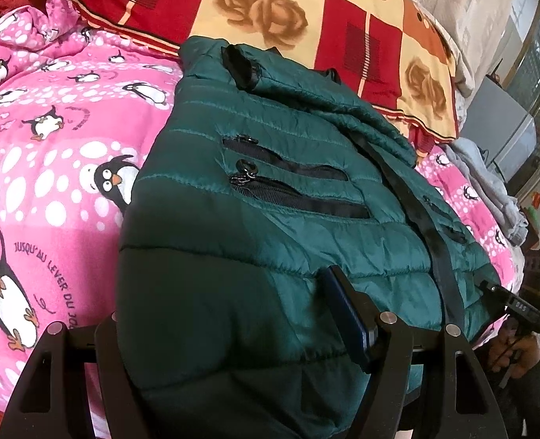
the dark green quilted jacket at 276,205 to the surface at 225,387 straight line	9.8 cm.
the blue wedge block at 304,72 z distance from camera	No blue wedge block in this image.
